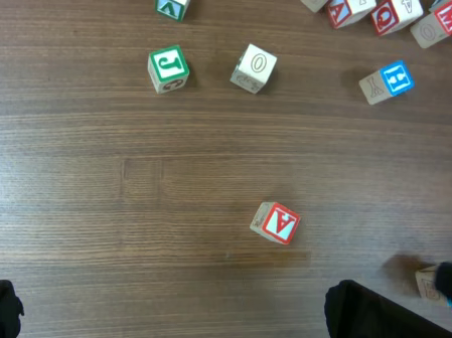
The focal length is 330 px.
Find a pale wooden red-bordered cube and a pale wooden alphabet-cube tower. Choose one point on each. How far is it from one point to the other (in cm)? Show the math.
Pale wooden red-bordered cube: pixel (276, 220), depth ≈ 29.7 cm
Pale wooden alphabet-cube tower: pixel (254, 69), depth ≈ 30.7 cm
Gap in the image plane ≈ 14.2 cm
Depth gap = 30.7 - 29.7 = 1.0 cm
Distance = √(gap in the image plane² + depth gap²) = √(14.2² + 1.0²) = 14.2 cm
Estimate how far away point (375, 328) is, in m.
0.077
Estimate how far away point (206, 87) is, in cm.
33.1
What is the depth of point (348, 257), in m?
0.332
